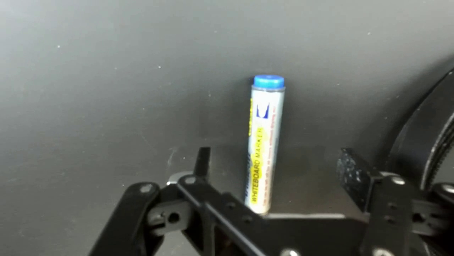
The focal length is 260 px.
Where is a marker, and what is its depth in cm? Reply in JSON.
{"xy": [268, 88], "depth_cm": 15.5}
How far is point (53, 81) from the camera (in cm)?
15.5
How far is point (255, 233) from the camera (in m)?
0.078
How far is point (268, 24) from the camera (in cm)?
15.4
